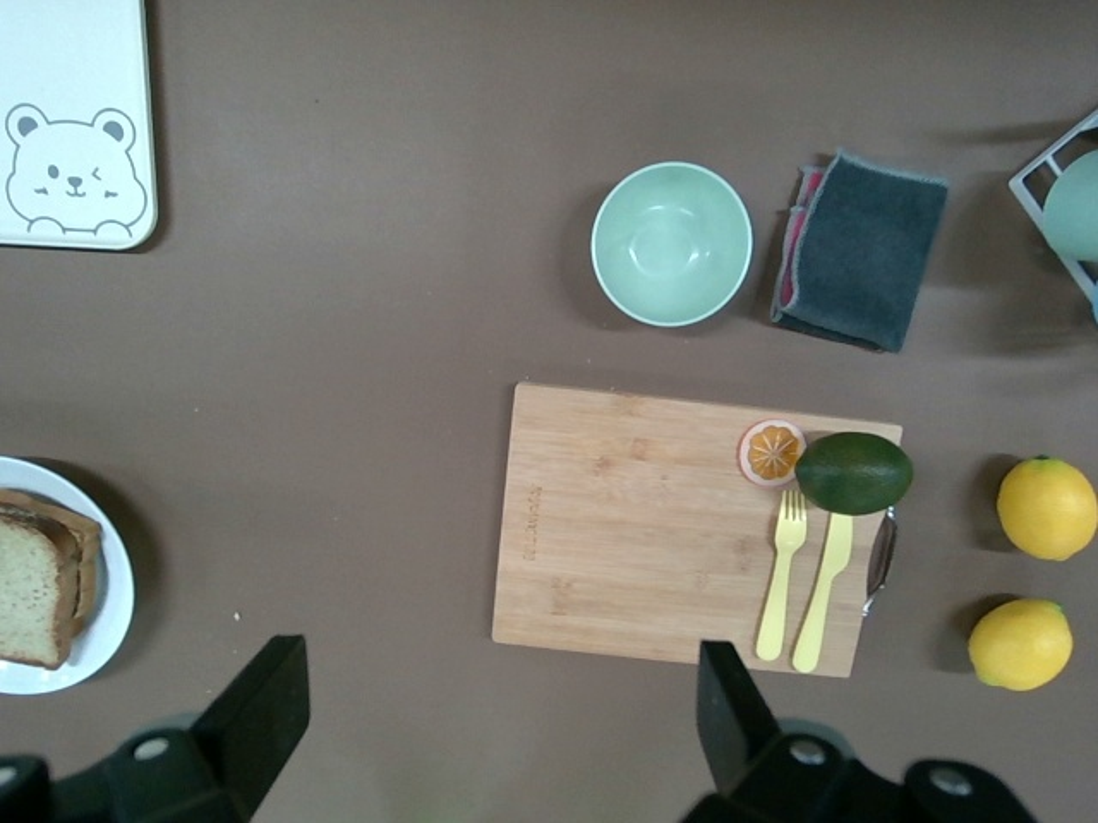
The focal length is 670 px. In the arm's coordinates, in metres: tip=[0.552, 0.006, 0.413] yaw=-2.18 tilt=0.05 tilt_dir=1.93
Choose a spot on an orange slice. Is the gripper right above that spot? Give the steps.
Orange slice: at (772, 446)
Spot straight below the gripper: (550, 409)
Gap right in the image ≈ 0.186 m
Gap up in the image ≈ -0.032 m
Image right, in the arm's axes = (cos(yaw), sin(yaw)) = (cos(-2.18), sin(-2.18)) = (-0.572, -0.820)
Image up, in the arm's axes = (-sin(yaw), cos(yaw)) = (0.820, -0.572)
Move = gap right · image right + gap up · image up = 0.186 · (-0.572, -0.820) + (-0.032) · (0.820, -0.572) = (-0.133, -0.134) m
Goal = tip + move = (0.552, 0.006) + (-0.133, -0.134) = (0.419, -0.128) m
Distance to move = √((-0.133)² + (-0.134)²) = 0.189 m
Lined up (within 0.02 m)? 0.189 ≥ 0.02, so no
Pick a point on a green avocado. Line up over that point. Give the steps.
Green avocado: at (851, 472)
Spot straight below the gripper: (550, 409)
Gap right in the image ≈ 0.230 m
Gap up in the image ≈ -0.042 m
Image right, in the arm's axes = (cos(yaw), sin(yaw)) = (cos(-2.18), sin(-2.18)) = (-0.572, -0.820)
Image up, in the arm's axes = (-sin(yaw), cos(yaw)) = (0.820, -0.572)
Move = gap right · image right + gap up · image up = 0.230 · (-0.572, -0.820) + (-0.042) · (0.820, -0.572) = (-0.166, -0.165) m
Goal = tip + move = (0.552, 0.006) + (-0.166, -0.165) = (0.386, -0.159) m
Distance to move = √((-0.166)² + (-0.165)²) = 0.234 m
Already lined up (within 0.02 m)? 0.234 ≥ 0.02, so no
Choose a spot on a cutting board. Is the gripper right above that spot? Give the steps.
Cutting board: at (639, 549)
Spot straight below the gripper: (550, 409)
Gap right in the image ≈ 0.076 m
Gap up in the image ≈ -0.124 m
Image right, in the arm's axes = (cos(yaw), sin(yaw)) = (cos(-2.18), sin(-2.18)) = (-0.572, -0.820)
Image up, in the arm's axes = (-sin(yaw), cos(yaw)) = (0.820, -0.572)
Move = gap right · image right + gap up · image up = 0.076 · (-0.572, -0.820) + (-0.124) · (0.820, -0.572) = (-0.145, 0.009) m
Goal = tip + move = (0.552, 0.006) + (-0.145, 0.009) = (0.407, 0.015) m
Distance to move = √((-0.145)² + 0.009²) = 0.145 m
Lined up (within 0.02 m)? 0.145 ≥ 0.02, so no
